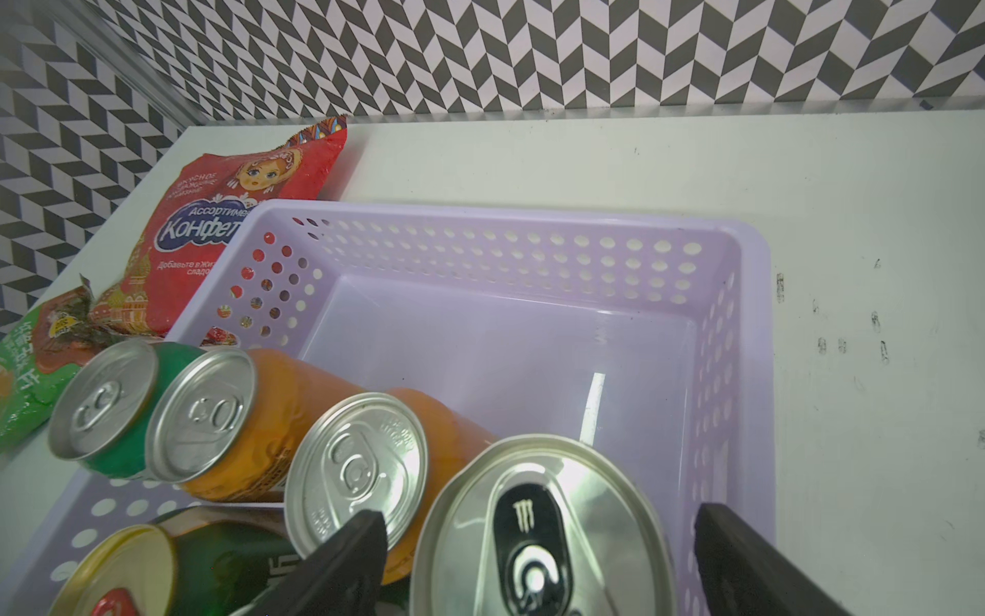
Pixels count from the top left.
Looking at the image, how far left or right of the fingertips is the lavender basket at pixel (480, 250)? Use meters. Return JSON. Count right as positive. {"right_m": -0.026}
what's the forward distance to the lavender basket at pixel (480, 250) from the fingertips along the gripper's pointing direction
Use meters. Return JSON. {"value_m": 0.162}
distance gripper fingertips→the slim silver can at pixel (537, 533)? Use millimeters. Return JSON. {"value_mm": 20}
